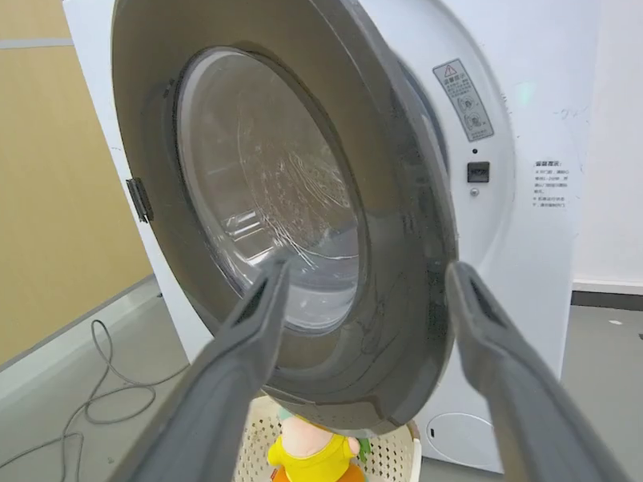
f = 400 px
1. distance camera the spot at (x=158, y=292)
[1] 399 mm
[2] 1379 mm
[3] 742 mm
[2]
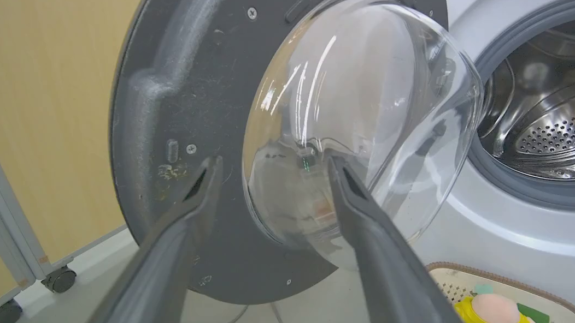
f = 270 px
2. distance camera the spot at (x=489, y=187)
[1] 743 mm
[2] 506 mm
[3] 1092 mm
[2]
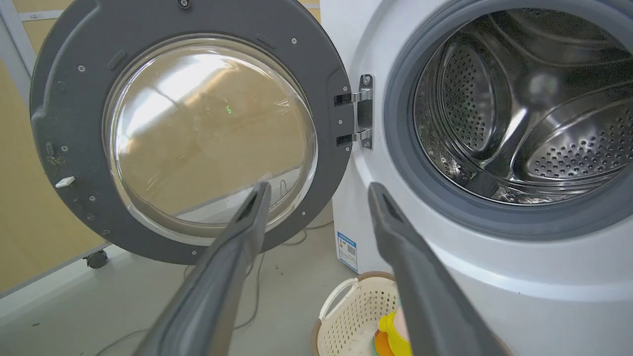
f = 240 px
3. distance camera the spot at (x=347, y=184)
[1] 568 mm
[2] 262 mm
[1]
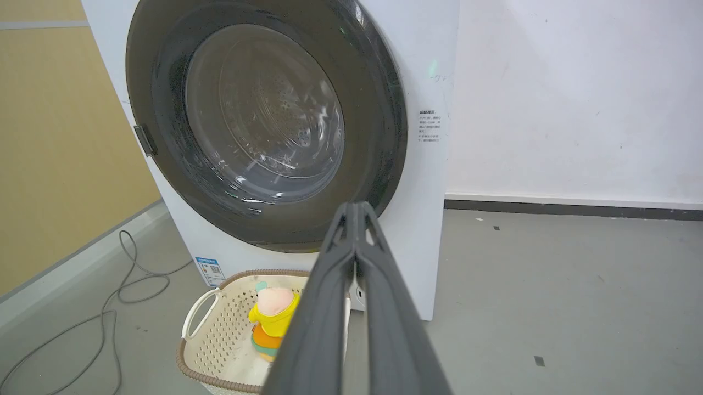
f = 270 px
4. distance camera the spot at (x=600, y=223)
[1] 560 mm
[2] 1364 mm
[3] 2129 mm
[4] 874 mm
[4]
